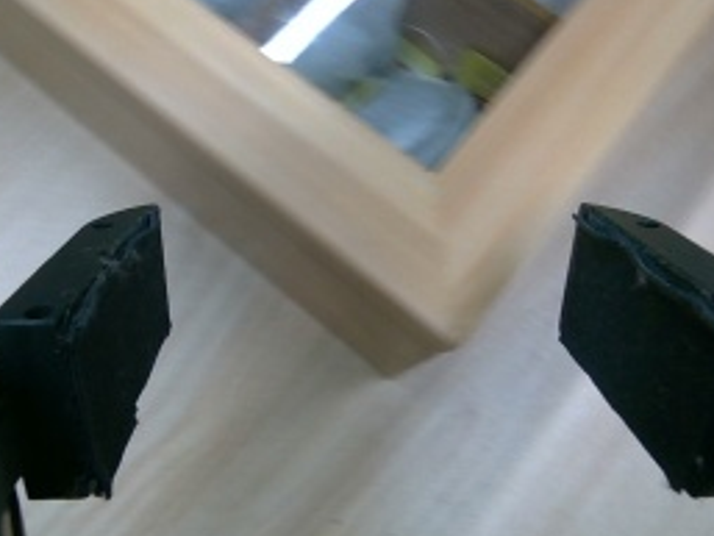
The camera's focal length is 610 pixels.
Question: Could you estimate how far the surface at (x=679, y=345) is from the camera? A rough figure will do. Reply in plain English.
Answer: I'd estimate 81 millimeters.

Question: The surface at (x=398, y=437) is how far from the camera? A rough figure will do. Reply in plain English.
Answer: That's 189 millimeters.

Question: Which one is more in the foreground, the surface at (x=523, y=201) or the surface at (x=293, y=476)? Reply in plain English.
Answer: The surface at (x=523, y=201) is closest.

Question: what depth is the surface at (x=334, y=520) at
A rough figure will do. Reply in plain English.
Answer: About 181 millimeters.

Question: Could you tell me how far apart the surface at (x=334, y=520) and the surface at (x=79, y=162) really are? A rough figure will do. Reply in plain English.
Answer: ~145 millimeters

Question: So how far is the surface at (x=670, y=190) from the surface at (x=398, y=437)? A rough figure will do. Reply in plain English.
Answer: 130 millimeters

